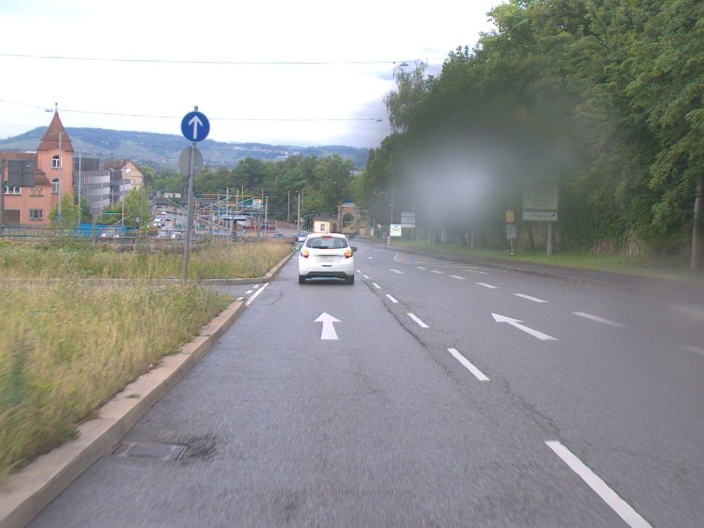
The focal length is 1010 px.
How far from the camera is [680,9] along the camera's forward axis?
100ft

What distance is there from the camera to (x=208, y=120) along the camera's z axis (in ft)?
65.5

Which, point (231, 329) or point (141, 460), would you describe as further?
point (231, 329)

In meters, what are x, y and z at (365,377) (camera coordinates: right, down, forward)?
(0.14, 1.14, 10.67)

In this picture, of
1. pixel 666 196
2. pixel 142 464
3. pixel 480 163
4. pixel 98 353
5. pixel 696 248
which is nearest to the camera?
pixel 142 464

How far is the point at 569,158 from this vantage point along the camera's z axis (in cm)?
5207

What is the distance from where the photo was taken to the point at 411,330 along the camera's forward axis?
52.1ft

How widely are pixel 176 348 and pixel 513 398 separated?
412 cm

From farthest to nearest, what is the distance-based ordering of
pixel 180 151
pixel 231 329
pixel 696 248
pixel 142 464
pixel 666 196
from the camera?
1. pixel 666 196
2. pixel 696 248
3. pixel 180 151
4. pixel 231 329
5. pixel 142 464

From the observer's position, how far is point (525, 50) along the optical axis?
58.1m

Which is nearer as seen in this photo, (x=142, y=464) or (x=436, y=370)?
(x=142, y=464)

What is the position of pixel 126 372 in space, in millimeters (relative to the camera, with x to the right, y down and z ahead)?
(-2006, 921, 9039)

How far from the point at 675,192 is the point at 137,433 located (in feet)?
94.1

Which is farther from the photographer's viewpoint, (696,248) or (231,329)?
(696,248)

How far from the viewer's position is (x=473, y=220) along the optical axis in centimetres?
7535

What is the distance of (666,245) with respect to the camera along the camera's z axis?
4023cm

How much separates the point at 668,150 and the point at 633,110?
4842mm

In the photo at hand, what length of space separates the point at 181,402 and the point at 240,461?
2294mm

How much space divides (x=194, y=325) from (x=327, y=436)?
6029mm

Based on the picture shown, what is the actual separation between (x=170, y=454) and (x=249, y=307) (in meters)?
12.5

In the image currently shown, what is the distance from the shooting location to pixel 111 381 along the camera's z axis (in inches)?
342

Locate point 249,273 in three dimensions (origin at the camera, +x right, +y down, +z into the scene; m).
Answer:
(-3.07, 0.26, 30.37)

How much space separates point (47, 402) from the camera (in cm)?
639
